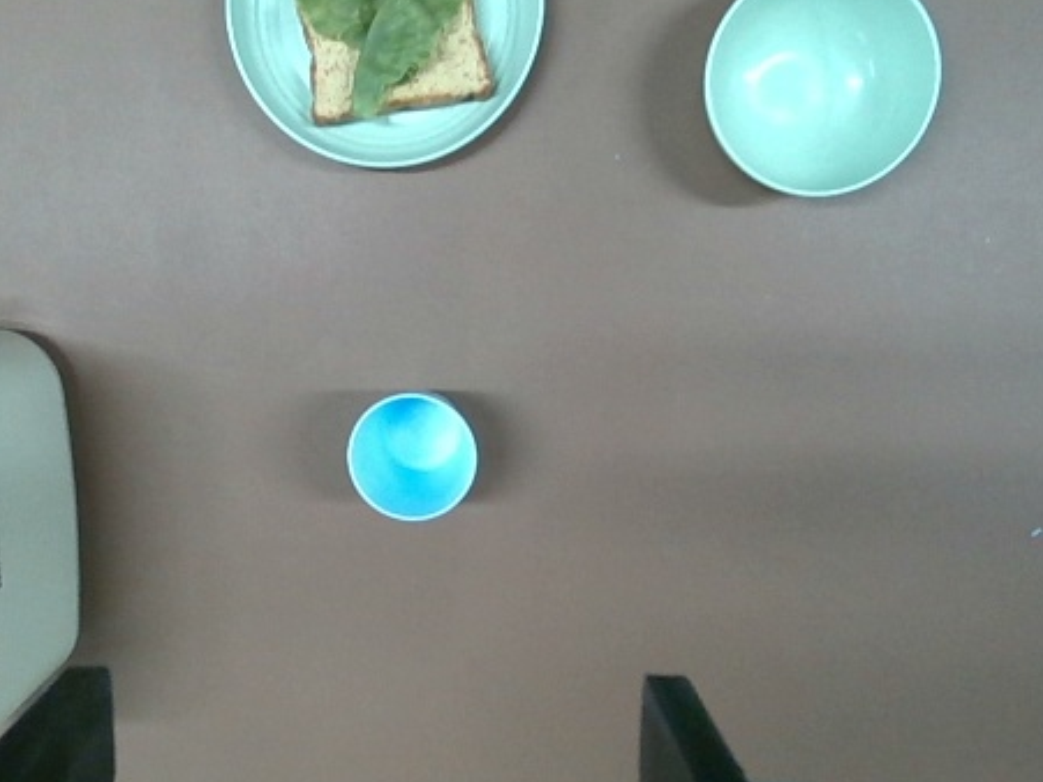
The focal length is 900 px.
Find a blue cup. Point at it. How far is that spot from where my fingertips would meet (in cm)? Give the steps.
Where the fingertips would meet: pixel (378, 723), depth ≈ 16.4 cm
Blue cup: pixel (410, 449), depth ≈ 61.5 cm
Ahead = object depth - fingertip depth = 61.5 - 16.4 = 45.1 cm
Right of the fingertips ≈ -0.7 cm
Down from the fingertips ≈ -1.8 cm
Straight-line distance = √(ahead² + right² + down²) = √(45.1² + (-0.7)² + (-1.8)²) = 45.1 cm
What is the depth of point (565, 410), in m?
0.611
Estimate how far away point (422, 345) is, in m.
0.611
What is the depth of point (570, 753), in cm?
64.5
